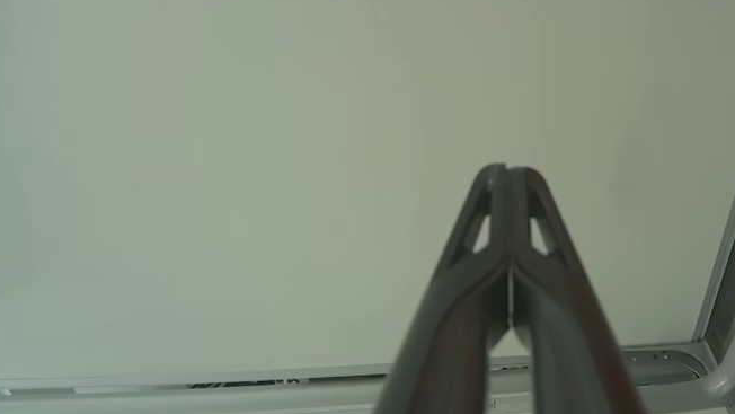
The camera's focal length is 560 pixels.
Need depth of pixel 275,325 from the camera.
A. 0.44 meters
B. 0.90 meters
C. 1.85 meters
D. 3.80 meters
B
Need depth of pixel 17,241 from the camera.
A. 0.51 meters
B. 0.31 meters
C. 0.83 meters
C
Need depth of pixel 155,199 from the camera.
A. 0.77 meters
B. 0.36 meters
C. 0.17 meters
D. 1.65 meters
A
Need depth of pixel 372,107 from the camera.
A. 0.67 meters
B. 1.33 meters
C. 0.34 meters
A
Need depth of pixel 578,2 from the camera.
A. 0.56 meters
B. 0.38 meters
A
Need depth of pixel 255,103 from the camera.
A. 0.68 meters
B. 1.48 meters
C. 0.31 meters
A
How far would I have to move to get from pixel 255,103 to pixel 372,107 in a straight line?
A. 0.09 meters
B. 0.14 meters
B
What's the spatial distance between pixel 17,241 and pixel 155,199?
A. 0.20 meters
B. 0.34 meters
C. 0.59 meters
A
